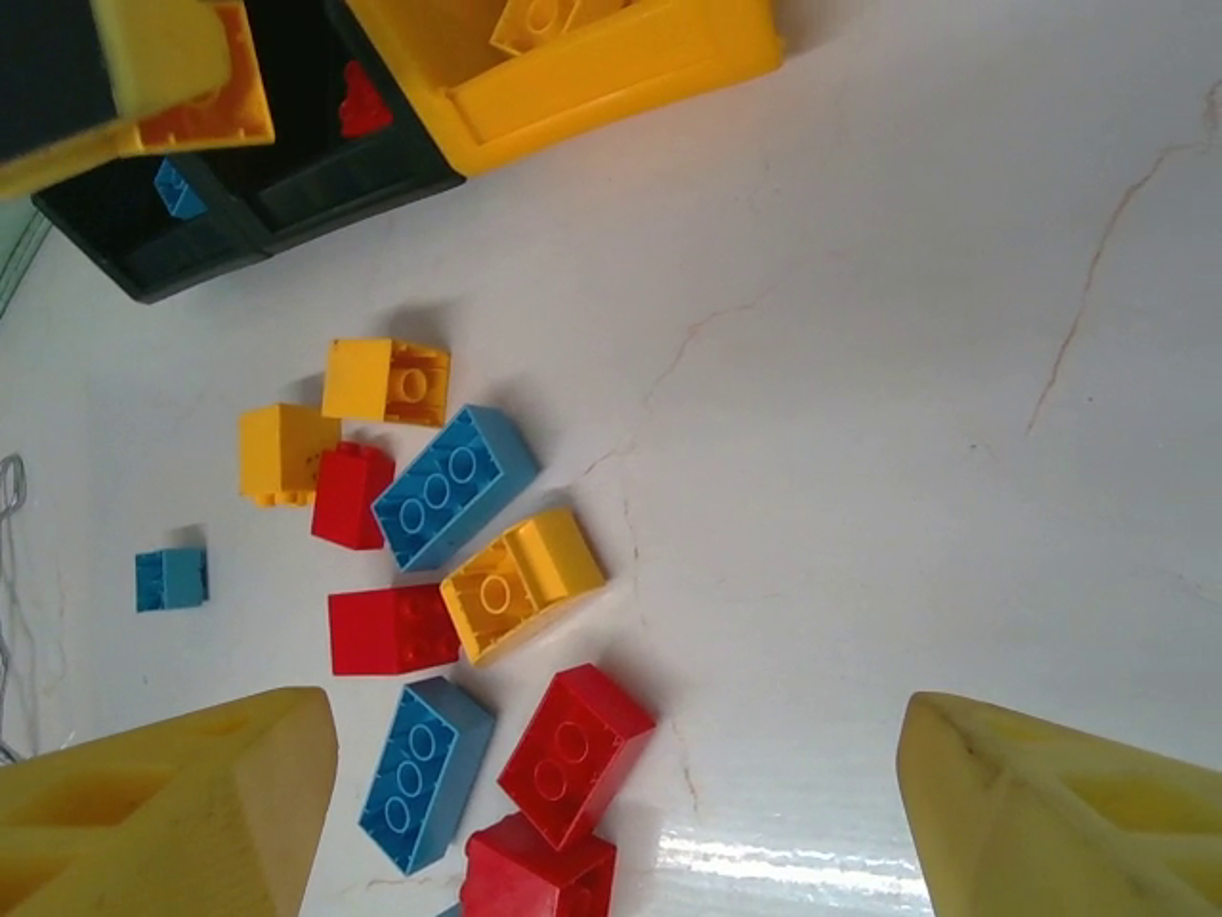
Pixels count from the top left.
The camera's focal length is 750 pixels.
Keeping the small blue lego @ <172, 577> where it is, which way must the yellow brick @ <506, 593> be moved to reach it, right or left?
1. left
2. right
1. left
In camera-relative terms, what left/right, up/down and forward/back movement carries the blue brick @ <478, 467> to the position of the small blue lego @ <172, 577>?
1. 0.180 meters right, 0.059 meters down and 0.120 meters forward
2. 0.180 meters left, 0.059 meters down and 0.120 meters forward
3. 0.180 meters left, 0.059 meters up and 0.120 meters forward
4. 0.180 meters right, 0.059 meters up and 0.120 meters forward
2. 0.180 meters left, 0.059 meters down and 0.120 meters forward
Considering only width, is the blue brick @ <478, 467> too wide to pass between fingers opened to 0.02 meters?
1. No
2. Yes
2. Yes
